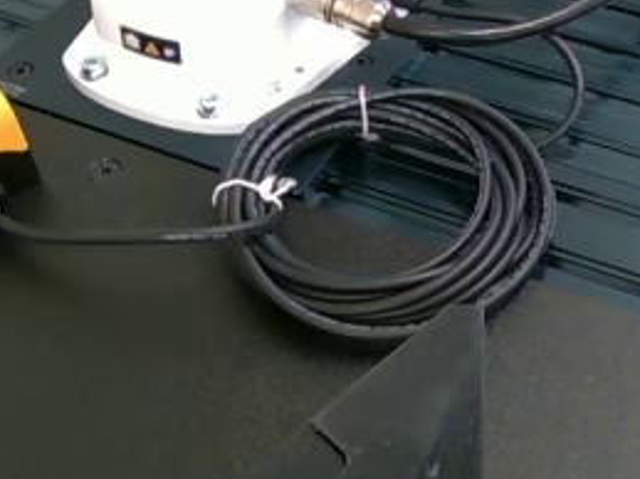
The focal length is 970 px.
1. What distance separates the spot at x=53, y=119 from the camera?
[a] 2.738 m [b] 1.271 m [c] 0.590 m
c
2. How far does the spot at x=161, y=220 lie from the point of view of this shot?
[a] 1.124 m [b] 0.528 m
b
3. I want to know how far the spot at x=431, y=114 is from the spot at x=176, y=186.
[a] 0.558 m [b] 0.144 m [c] 0.283 m [d] 0.073 m
b
4. Tell me how far it is between the spot at x=161, y=220 and the spot at x=636, y=211.
[a] 0.254 m [b] 0.521 m
a
5. Is the spot at x=636, y=211 nearer than 0.31 m to the camera or not?
[a] No [b] Yes
a
6. Judging from the image, how far is the spot at x=53, y=119 from the spot at x=623, y=292?
[a] 0.700 m [b] 0.340 m
b
7. distance from camera to the spot at x=431, y=114?
[a] 1.630 m [b] 0.537 m [c] 0.936 m
b
8. How far off is the spot at x=623, y=292 from whoever took this picture?
[a] 0.819 m [b] 0.476 m [c] 0.277 m [d] 0.161 m
b
